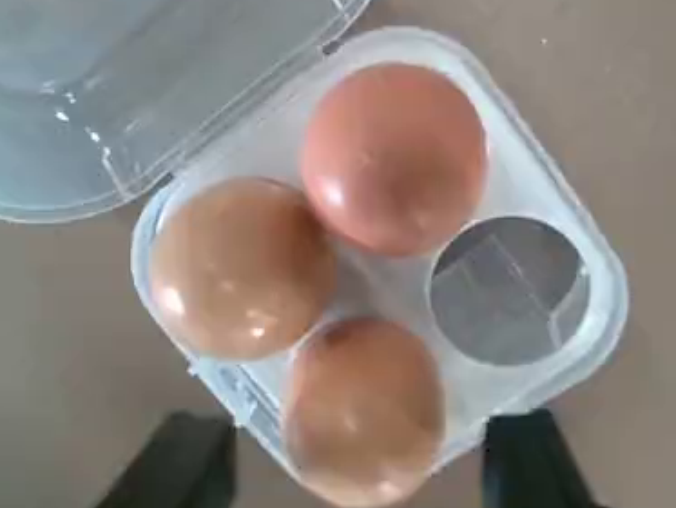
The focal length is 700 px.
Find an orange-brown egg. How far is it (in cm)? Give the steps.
Pixel: (363, 423)
Opposite edges: (286, 401), (443, 427)
Span in the image = sqrt((443 - 286)^2 + (427 - 401)^2) = 159 px
Physical span ≈ 3.7 cm
Distance from the camera = focal length * physical span / span in the image = 700 * 3.7 / 159 = 16.3 cm
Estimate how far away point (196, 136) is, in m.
0.170
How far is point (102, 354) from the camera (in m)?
0.218
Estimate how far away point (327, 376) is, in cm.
16.1
